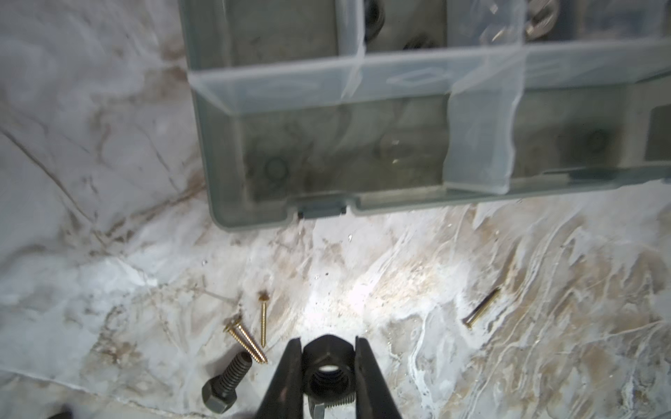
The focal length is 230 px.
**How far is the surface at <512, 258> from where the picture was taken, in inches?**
about 7.4 in

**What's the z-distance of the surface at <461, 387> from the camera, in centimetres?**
about 20.3 cm

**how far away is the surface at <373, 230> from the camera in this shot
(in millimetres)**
about 173 mm

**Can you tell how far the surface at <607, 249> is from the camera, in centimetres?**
about 19.7 cm

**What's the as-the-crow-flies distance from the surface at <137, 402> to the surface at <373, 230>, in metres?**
about 0.212 m

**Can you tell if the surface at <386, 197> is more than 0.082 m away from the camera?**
yes

